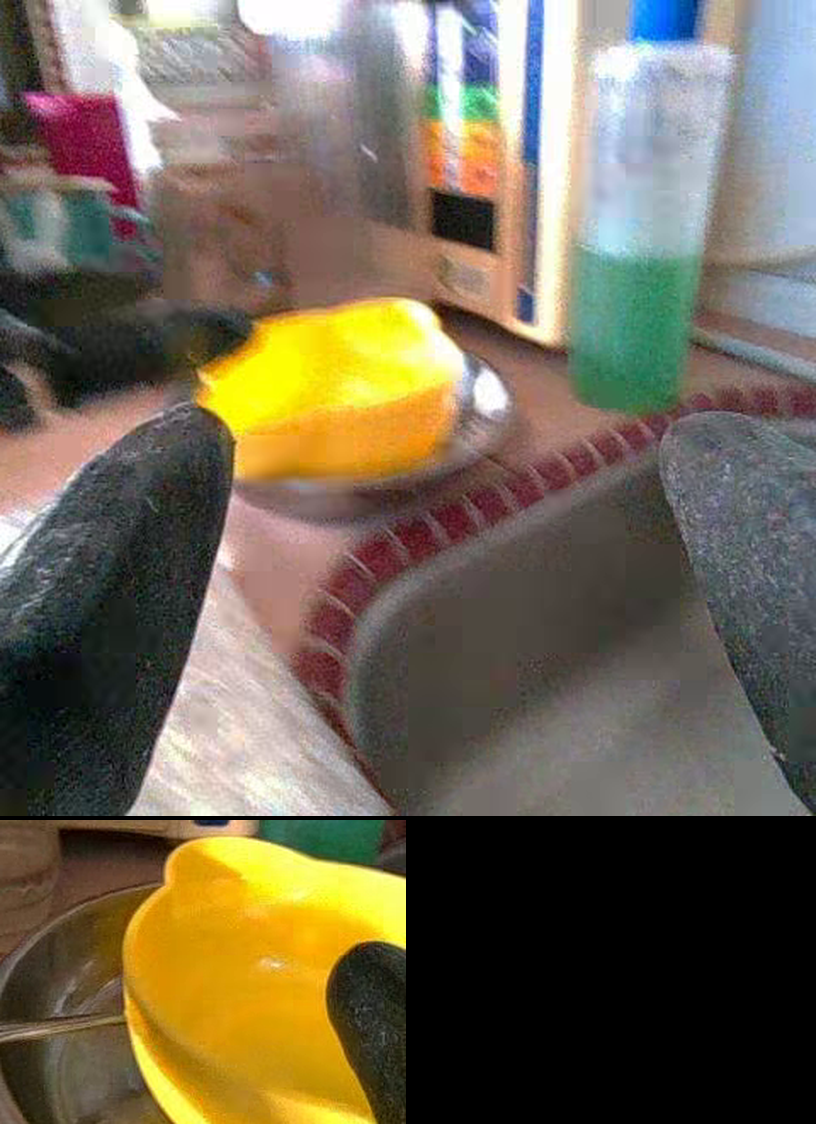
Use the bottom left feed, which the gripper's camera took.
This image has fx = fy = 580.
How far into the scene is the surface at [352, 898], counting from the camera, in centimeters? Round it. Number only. 20
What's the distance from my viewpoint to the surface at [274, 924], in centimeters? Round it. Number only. 21
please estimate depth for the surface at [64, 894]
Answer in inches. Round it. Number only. 11
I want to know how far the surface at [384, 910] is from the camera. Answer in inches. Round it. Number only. 8
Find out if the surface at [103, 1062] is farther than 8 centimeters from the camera yes
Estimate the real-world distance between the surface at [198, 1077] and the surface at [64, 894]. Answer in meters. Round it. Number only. 0.18
